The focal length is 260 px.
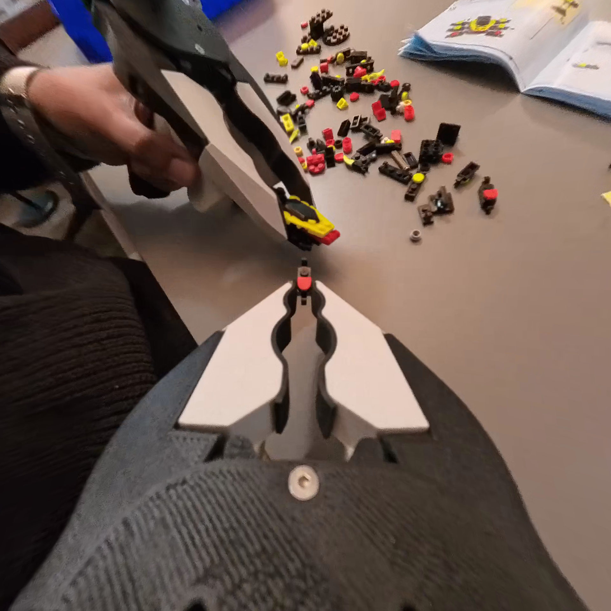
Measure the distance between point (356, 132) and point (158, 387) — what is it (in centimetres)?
26.9

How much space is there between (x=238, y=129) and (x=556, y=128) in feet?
0.809

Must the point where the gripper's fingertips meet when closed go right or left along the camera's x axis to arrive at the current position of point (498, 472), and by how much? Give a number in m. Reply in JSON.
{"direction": "right", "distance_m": 0.042}

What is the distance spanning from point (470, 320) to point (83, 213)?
1.591 meters

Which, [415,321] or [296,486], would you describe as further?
[415,321]

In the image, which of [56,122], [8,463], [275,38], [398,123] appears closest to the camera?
[8,463]

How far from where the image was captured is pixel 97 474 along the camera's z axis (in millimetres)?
55

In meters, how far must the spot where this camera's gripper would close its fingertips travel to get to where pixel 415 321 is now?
0.081

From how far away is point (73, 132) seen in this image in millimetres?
172

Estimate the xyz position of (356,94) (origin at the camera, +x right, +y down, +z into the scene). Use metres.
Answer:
(0.051, -0.211, 0.256)

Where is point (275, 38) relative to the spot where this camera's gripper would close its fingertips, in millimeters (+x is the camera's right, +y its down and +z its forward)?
(-39, -326, 174)

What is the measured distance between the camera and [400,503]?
0.047 meters

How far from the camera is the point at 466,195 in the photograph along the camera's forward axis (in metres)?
0.198

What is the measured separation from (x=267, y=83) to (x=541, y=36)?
259 millimetres

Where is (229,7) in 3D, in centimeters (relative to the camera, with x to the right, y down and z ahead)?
(-11.2, -43.7, 37.7)

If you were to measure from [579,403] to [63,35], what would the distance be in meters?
0.853

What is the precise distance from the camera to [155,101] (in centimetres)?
12.5

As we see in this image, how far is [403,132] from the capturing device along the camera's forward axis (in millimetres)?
232

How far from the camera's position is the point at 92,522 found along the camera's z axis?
4.8cm

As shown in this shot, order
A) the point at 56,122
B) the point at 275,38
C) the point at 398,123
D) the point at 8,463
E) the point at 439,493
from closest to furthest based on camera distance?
the point at 439,493, the point at 8,463, the point at 56,122, the point at 398,123, the point at 275,38

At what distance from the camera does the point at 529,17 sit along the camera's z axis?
0.221 metres

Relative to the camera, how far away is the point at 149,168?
0.535ft

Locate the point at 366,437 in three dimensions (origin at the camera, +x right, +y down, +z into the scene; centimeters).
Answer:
(1.4, 3.1, 6.1)

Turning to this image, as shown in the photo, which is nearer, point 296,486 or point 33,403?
point 296,486

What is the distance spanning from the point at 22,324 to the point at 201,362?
0.128m

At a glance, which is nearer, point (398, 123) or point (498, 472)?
point (498, 472)

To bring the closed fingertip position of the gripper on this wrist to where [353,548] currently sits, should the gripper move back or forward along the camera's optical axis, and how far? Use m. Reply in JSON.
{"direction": "back", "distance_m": 0.111}
